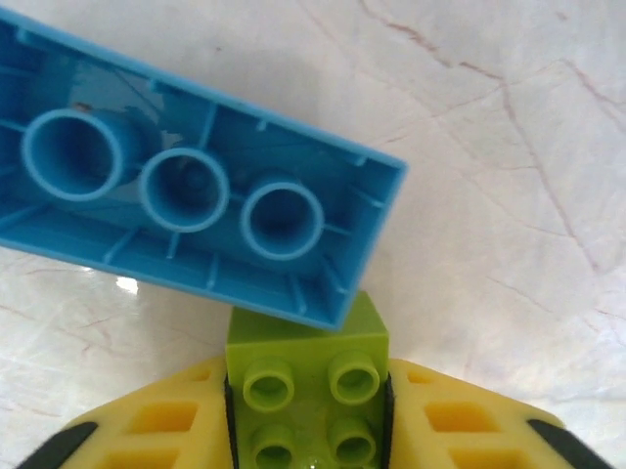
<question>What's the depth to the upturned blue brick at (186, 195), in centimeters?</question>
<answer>7.4 centimeters, roughly.</answer>
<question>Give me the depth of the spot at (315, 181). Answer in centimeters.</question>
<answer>Its depth is about 8.0 centimeters.</answer>
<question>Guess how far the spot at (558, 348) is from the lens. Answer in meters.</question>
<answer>Its depth is about 0.109 meters.</answer>
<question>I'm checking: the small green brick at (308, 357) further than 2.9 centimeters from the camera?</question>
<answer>yes</answer>
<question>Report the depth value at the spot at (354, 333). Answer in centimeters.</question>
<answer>The spot at (354, 333) sits about 7.4 centimeters away.</answer>
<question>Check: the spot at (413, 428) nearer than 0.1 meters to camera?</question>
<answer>yes</answer>
